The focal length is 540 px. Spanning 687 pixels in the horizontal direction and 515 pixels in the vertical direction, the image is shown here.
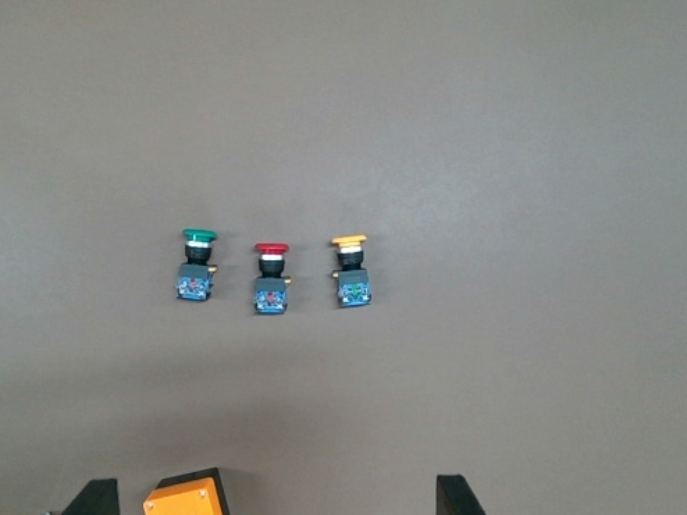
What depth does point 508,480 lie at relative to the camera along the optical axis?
2.047ft

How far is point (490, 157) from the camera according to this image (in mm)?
628

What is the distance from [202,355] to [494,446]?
0.356 metres

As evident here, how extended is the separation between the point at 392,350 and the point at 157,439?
29.5cm

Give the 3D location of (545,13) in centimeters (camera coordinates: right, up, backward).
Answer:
(22.6, 27.3, -63.1)

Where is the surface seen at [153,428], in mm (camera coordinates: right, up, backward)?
(-223, -200, -608)

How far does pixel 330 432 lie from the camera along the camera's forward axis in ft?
2.024

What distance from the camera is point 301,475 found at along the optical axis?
615 mm

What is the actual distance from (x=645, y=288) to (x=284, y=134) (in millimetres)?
450

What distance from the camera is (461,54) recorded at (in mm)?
627

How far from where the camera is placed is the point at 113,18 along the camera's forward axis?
2.012ft

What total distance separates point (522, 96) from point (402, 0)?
0.173 meters

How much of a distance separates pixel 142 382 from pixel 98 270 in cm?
14.0

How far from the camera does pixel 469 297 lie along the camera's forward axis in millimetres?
625

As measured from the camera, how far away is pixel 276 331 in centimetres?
61.6

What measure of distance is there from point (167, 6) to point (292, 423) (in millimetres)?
499

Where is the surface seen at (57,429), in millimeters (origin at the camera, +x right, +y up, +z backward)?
(-338, -203, -603)

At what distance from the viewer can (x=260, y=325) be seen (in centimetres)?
61.6
